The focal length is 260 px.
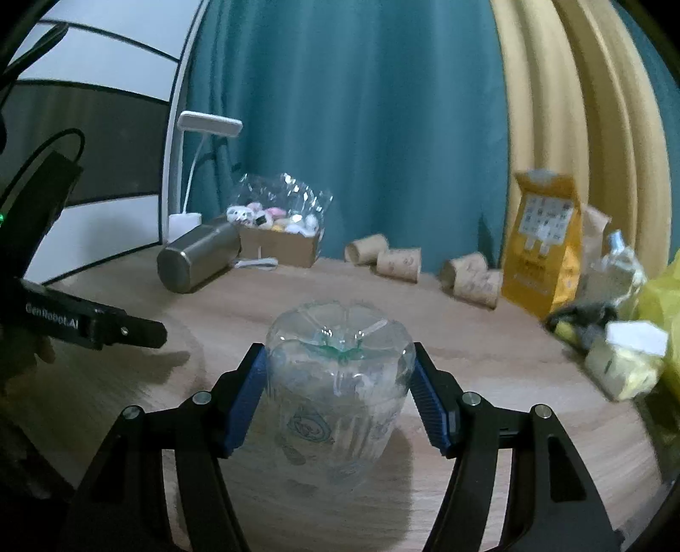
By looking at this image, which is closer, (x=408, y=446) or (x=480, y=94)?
(x=408, y=446)

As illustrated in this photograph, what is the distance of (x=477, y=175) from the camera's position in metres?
0.507

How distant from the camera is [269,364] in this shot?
9.4 cm

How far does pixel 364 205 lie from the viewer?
602 millimetres

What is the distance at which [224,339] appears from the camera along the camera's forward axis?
0.822 ft

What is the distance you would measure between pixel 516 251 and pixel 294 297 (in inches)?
16.92

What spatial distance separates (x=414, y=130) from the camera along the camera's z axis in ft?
1.611

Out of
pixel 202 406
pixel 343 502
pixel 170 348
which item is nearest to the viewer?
pixel 202 406

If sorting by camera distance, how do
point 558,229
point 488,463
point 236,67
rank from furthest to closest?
point 236,67 > point 558,229 > point 488,463

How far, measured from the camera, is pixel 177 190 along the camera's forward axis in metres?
0.592

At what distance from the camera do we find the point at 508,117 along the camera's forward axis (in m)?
0.444

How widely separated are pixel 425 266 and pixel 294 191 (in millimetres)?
344

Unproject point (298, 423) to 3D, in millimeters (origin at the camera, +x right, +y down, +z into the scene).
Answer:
(-14, 54, 87)

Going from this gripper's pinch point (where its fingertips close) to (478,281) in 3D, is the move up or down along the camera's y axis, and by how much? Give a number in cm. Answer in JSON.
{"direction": "up", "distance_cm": 3.3}

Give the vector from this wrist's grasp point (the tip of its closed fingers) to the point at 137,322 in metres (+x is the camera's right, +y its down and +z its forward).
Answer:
(-0.126, -0.009, 0.000)

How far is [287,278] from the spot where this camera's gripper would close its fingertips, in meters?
0.336

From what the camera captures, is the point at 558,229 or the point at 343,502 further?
the point at 558,229

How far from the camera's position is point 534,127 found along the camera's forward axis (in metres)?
0.424

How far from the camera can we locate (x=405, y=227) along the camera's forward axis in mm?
570

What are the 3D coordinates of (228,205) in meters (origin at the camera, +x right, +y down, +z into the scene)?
(-0.270, -0.185, 0.605)

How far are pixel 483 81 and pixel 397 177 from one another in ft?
1.175

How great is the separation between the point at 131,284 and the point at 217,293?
0.524 feet

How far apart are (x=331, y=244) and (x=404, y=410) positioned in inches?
18.98

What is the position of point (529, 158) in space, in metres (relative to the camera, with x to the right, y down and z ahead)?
(0.473, -0.295, 0.457)

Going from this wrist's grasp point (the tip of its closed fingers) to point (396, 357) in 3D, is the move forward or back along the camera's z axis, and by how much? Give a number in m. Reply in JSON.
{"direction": "back", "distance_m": 0.038}

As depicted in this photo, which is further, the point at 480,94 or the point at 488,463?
the point at 480,94

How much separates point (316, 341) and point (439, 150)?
0.552 m
